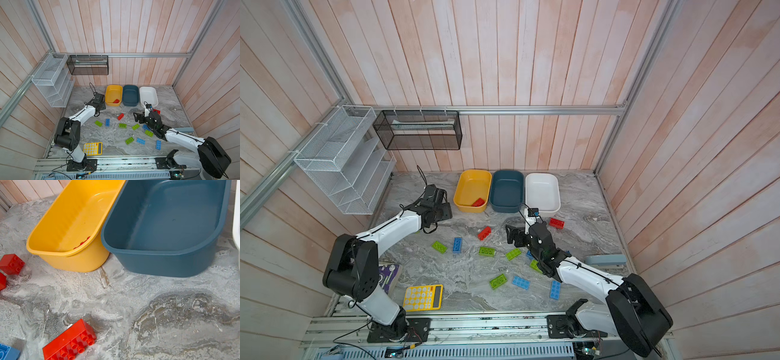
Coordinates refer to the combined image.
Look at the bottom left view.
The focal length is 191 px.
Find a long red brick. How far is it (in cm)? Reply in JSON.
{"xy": [69, 342], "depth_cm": 25.2}
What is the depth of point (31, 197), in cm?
71.3
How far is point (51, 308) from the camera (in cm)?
34.5
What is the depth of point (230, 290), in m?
0.239
